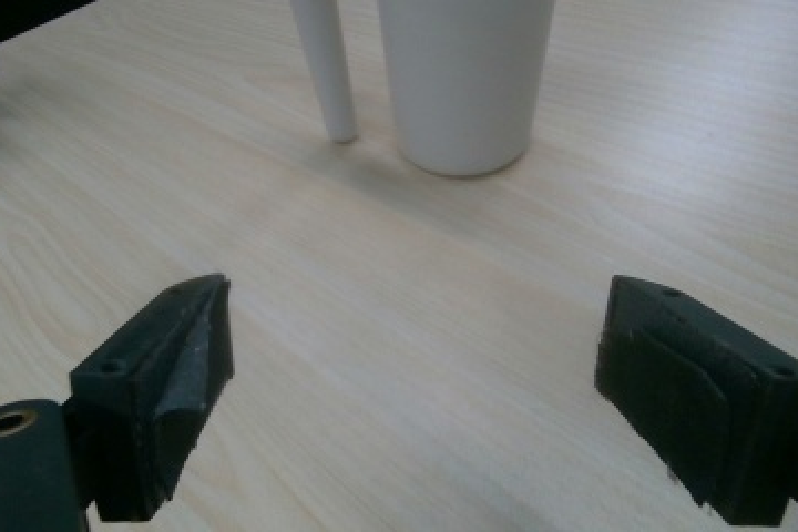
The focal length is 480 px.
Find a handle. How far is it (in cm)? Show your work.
Pixel: (335, 103)
Edges: (310, 73), (344, 64)
Size in pixels = sqrt((344 - 310)**2 + (73 - 64)**2) = 35 px
True size ~ 1.7 cm
Distance = focal length * true size / size in pixels = 480 * 1.7 / 35 = 23.3 cm
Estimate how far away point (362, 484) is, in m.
0.15
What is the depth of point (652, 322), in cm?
8.3
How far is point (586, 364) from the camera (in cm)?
16.8
